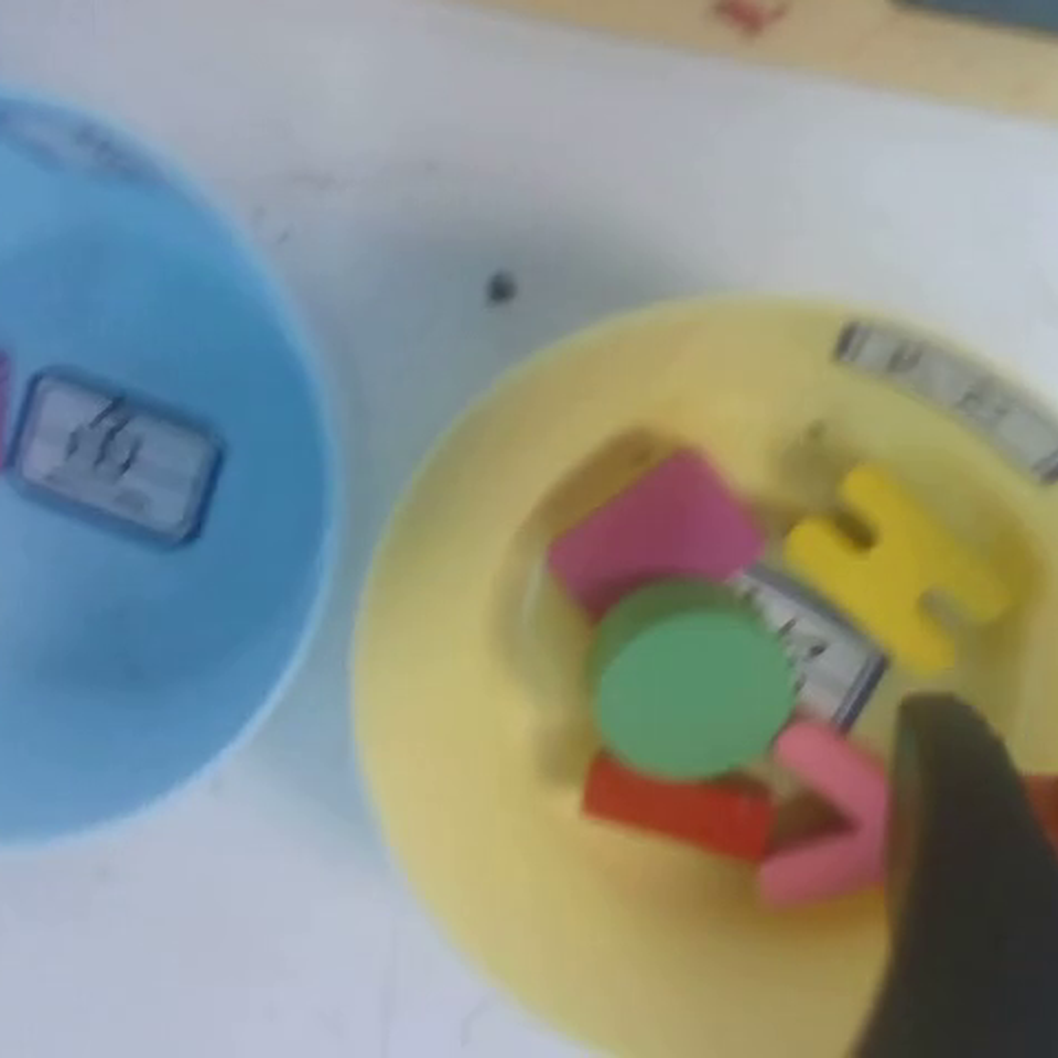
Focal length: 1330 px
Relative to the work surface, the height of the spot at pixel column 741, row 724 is 0.020 meters.
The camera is 0.233 meters above the work surface.
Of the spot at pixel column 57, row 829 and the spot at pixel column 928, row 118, the spot at pixel column 57, row 829 is higher.
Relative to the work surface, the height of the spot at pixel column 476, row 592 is 0.016 meters.
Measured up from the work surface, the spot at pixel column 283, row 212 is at 0.000 meters.
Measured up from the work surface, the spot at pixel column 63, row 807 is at 0.039 meters.
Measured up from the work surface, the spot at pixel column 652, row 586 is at 0.017 meters.
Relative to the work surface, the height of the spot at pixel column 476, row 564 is 0.019 meters.
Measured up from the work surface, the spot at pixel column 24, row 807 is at 0.039 meters.
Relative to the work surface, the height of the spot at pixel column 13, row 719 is 0.016 meters.
